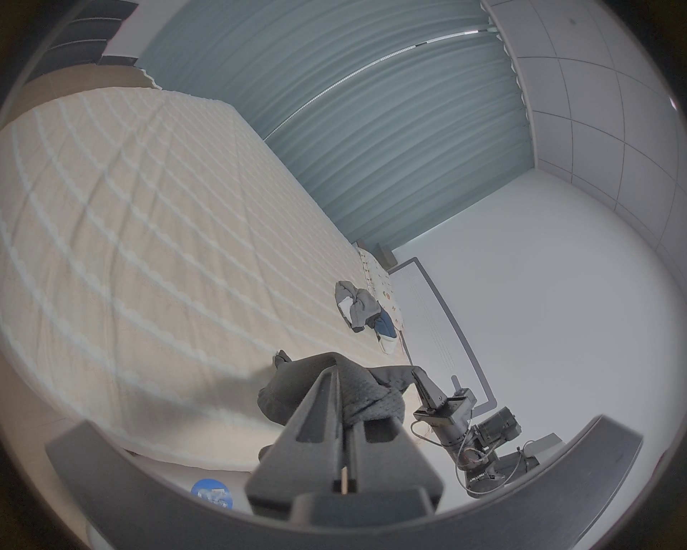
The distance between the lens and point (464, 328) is 1159 millimeters.
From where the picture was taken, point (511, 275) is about 1140 millimeters away.
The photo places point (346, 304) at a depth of 753 millimeters.
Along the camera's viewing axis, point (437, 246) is 1765 millimeters out.
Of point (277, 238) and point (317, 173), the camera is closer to point (277, 238).
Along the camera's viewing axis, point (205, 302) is 280 millimeters out.
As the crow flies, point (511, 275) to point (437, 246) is 777 millimeters.
